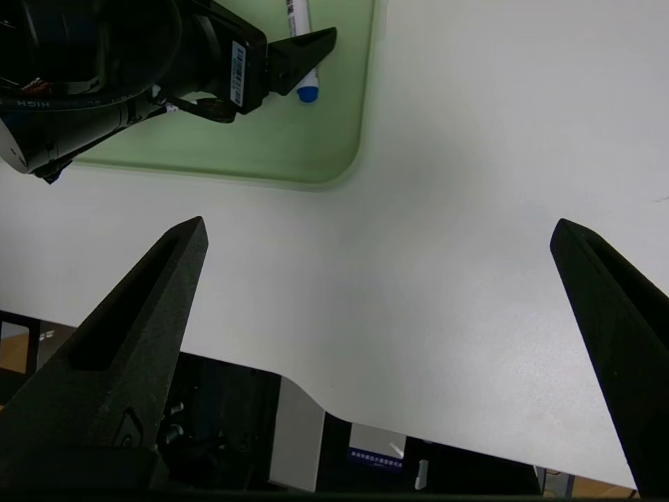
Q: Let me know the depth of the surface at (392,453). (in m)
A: 0.440 m
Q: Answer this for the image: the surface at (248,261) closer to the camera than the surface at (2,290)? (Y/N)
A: Y
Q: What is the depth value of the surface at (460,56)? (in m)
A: 0.306 m
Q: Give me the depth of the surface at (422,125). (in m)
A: 0.314 m
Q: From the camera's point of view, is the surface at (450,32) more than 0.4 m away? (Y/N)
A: N
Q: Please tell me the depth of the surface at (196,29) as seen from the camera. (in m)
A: 0.251 m
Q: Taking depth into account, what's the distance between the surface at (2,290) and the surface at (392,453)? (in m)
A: 0.404 m
